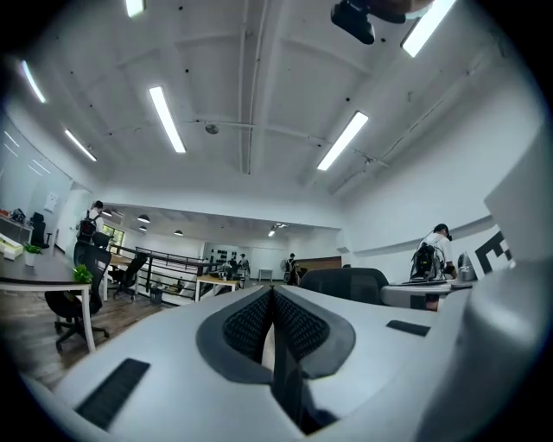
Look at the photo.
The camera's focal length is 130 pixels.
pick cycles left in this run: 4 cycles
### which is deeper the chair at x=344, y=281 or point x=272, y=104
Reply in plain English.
Point x=272, y=104, it's more distant.

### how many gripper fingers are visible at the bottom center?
two fingers

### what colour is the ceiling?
The ceiling is white.

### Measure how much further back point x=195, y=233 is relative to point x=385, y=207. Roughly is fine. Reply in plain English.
By about 7 ft.

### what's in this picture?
A wide fisheye view of a bright white office with desks, chairs, a railing and a few people, seen past a gripper's dark fingers.

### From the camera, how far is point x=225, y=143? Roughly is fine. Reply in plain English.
It's 9 ft away.

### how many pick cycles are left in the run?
4 cycles

